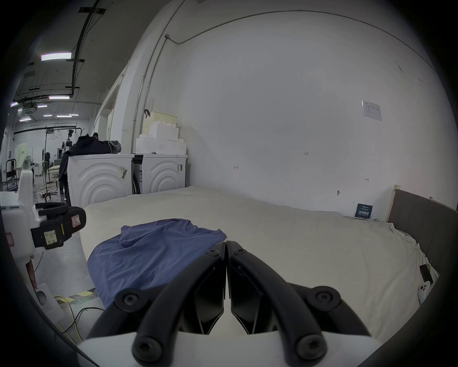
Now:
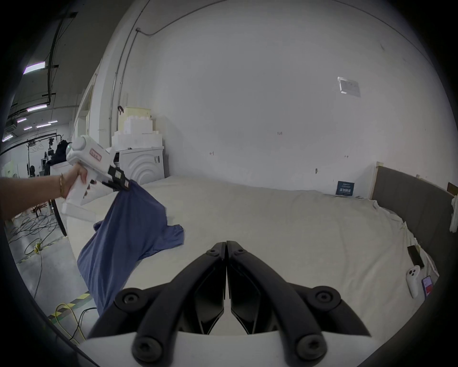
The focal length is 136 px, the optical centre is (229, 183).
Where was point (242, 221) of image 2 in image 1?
[271, 238]
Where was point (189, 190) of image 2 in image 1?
[212, 202]
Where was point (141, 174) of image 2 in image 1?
[162, 180]
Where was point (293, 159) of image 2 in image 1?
[317, 180]
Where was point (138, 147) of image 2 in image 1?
[162, 153]
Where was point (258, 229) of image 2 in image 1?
[288, 247]
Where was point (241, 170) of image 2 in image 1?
[264, 187]
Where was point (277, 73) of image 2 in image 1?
[305, 93]
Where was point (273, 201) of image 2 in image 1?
[298, 221]
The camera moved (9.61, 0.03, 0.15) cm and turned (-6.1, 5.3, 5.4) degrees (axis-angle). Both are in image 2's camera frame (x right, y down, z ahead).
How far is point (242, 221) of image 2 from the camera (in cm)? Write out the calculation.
Match in image 1: (271, 238)
Lens distortion: too large to triangulate
Depth by eye ≈ 59.2 cm
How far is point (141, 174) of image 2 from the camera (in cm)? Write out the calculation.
Match in image 1: (162, 180)
Lens distortion: too large to triangulate
Depth by eye ≈ 116.8 cm
